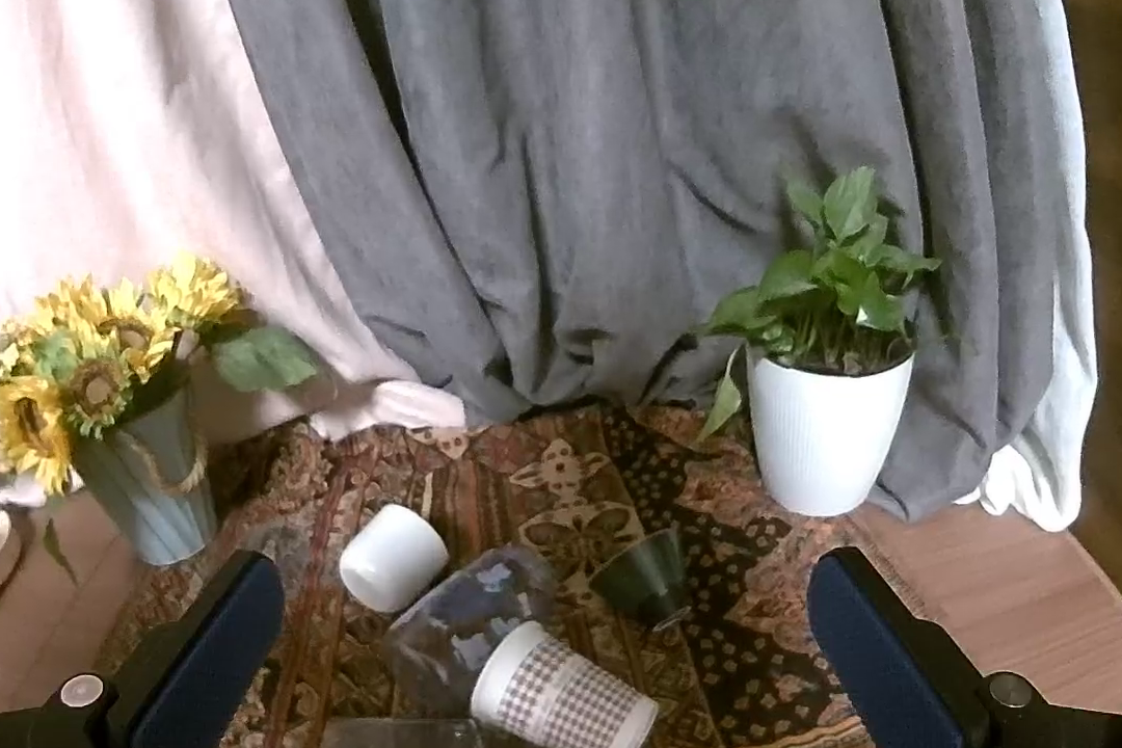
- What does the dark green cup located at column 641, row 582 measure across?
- To grasp the dark green cup located at column 641, row 582, the gripper must open about 2.2 inches.
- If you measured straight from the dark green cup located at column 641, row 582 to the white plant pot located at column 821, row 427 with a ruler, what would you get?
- The actual distance between the dark green cup located at column 641, row 582 and the white plant pot located at column 821, row 427 is close to 7.0 inches.
